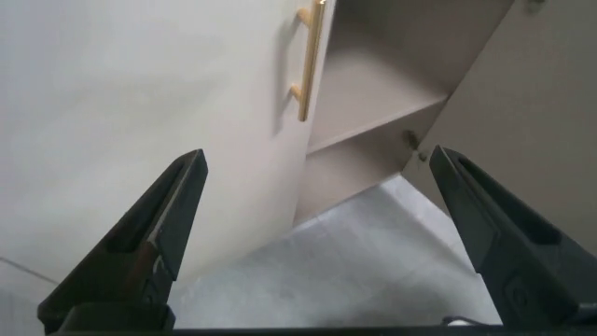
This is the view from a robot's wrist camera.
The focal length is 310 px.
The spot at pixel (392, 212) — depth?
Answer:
38.6 inches from the camera.
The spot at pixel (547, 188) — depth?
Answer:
24.3 inches from the camera.
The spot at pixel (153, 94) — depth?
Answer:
10.3 inches from the camera.
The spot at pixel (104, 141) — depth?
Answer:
10.6 inches from the camera.
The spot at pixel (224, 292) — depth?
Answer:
31.1 inches from the camera.
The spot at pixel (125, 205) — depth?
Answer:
13.8 inches from the camera.
